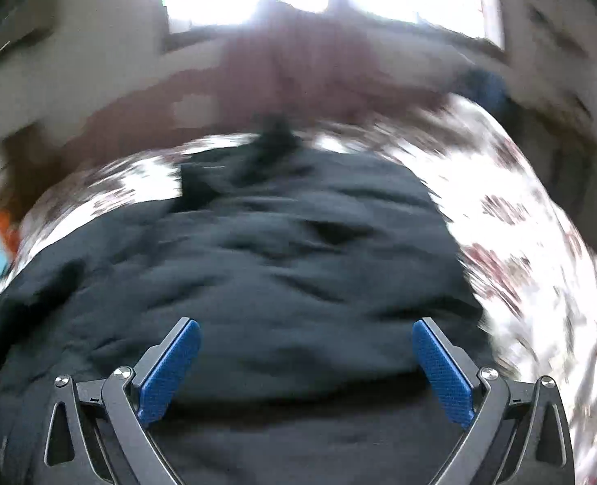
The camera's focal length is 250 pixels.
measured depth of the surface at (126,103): 83.0 centimeters
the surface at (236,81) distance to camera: 84.3 centimeters
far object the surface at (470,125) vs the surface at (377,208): the surface at (470,125)
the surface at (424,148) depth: 69.6 centimeters
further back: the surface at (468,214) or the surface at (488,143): the surface at (488,143)
